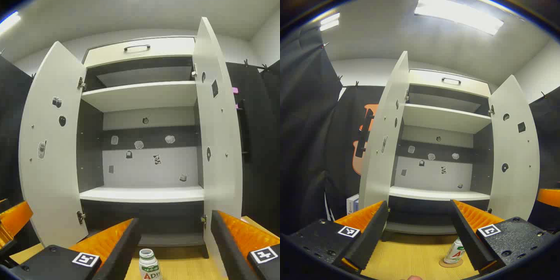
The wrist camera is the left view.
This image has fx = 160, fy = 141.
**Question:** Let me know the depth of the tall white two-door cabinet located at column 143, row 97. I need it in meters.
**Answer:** Its depth is about 0.678 m.

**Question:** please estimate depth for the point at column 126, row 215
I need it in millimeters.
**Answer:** Roughly 760 mm from the viewpoint.

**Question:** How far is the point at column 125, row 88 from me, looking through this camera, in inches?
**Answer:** 23.2 in or so.

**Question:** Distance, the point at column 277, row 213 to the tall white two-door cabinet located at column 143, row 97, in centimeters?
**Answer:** My estimate is 130.3 cm.

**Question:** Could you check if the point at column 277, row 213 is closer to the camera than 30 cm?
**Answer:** nope

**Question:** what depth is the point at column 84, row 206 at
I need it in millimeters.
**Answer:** The depth is 570 mm.

